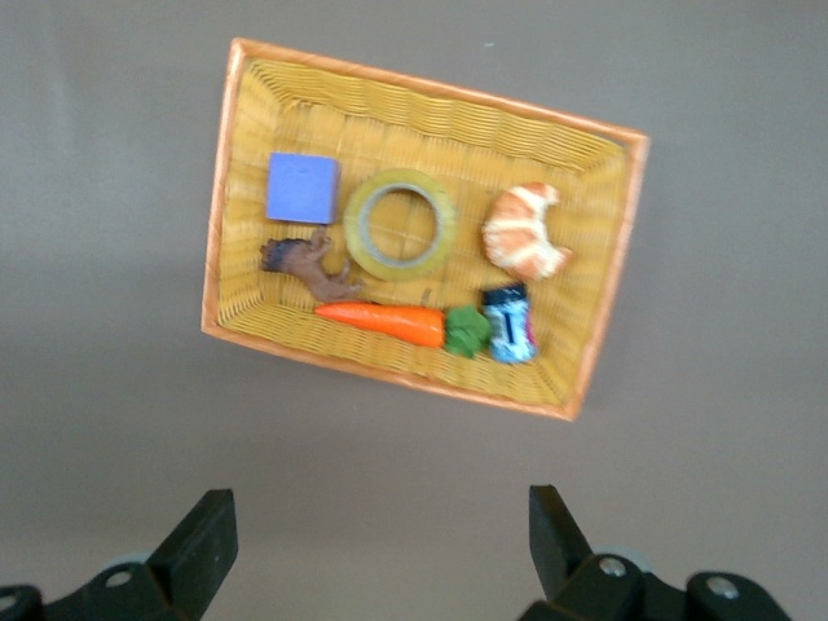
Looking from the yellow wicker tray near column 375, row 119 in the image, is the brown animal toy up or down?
Down.

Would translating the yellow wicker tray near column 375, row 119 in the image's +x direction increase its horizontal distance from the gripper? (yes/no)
No.

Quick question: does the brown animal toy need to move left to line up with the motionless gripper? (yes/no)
No.

